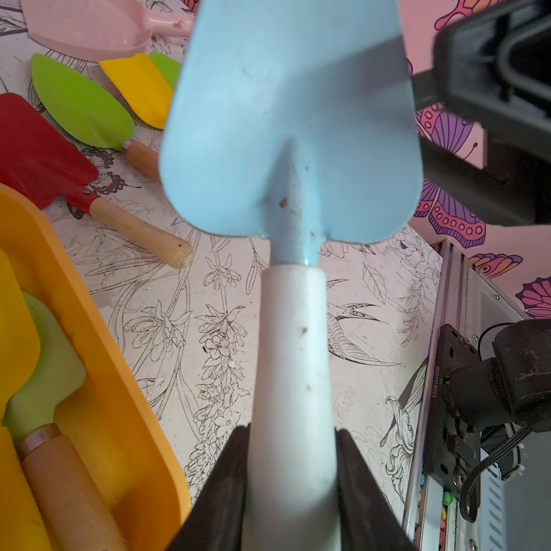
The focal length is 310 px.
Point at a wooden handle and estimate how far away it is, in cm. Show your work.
Position in the image: (174, 249)
Edge pixels: (90, 207), (190, 259)
Apparent span = √((190 − 90)² + (259 − 207)²) = 113 px
Actual span ≈ 9.0 cm
Distance from the camera = focal length × actual span / apparent span = 310 × 9.0 / 113 = 24.7 cm
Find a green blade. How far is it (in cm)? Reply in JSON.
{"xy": [91, 115], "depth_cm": 29.7}
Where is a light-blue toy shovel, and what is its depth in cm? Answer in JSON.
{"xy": [290, 154], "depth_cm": 7.4}
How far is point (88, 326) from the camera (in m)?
0.166
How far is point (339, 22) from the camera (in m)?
0.064
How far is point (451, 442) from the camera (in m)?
0.333
